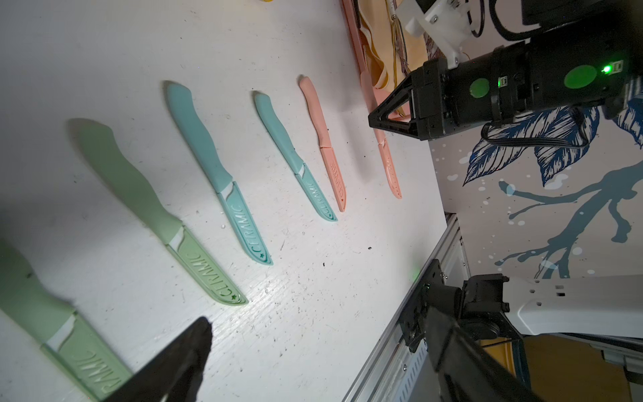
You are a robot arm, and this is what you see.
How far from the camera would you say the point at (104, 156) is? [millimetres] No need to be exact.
154
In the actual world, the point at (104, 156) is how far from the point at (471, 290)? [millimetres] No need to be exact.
511
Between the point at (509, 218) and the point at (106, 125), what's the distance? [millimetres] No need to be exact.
796
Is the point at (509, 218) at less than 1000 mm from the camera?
yes
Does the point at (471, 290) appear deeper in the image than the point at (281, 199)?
yes
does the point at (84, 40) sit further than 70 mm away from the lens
yes
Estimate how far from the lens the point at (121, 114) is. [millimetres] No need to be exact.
163
